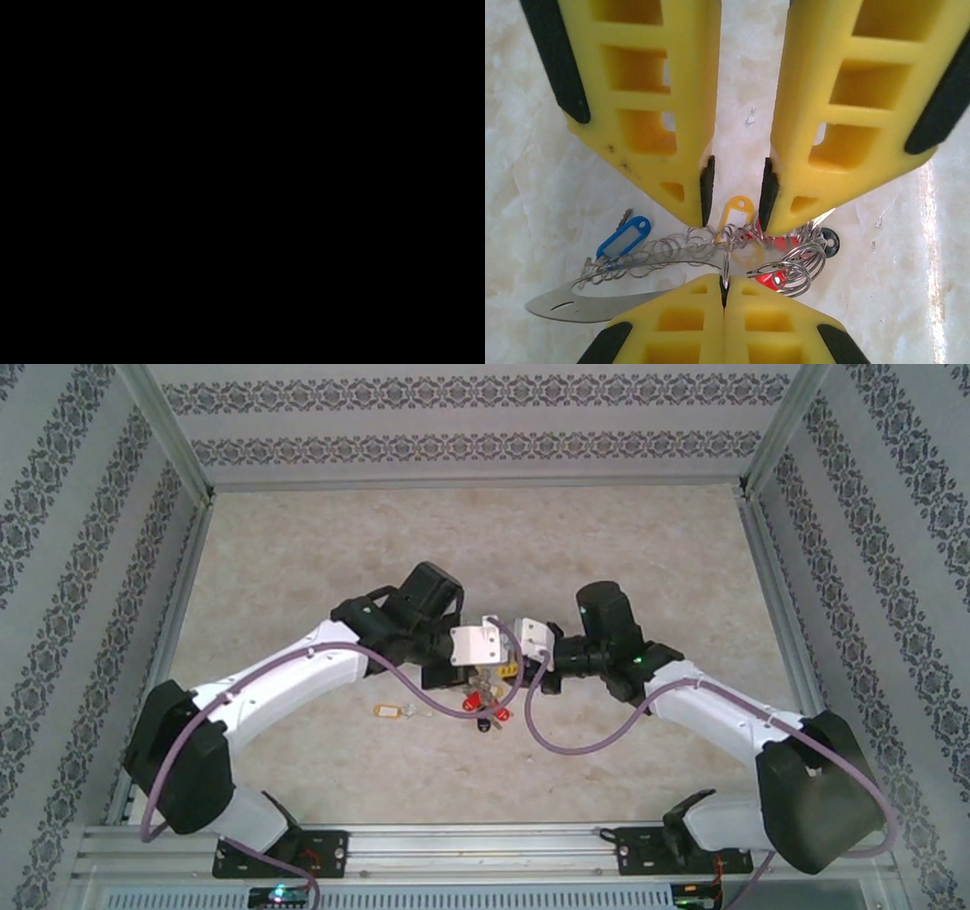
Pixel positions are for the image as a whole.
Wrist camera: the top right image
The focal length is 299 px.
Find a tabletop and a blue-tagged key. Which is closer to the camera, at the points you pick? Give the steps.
Tabletop: at (538, 190), depth ≈ 28.0 cm
Blue-tagged key: at (623, 237), depth ≈ 25.3 cm
Depths: 25.3 < 28.0
Answer: blue-tagged key
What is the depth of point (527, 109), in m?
0.30
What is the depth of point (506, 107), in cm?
30.2
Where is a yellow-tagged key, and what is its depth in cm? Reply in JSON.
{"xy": [735, 216], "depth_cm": 23.5}
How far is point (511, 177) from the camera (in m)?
0.29
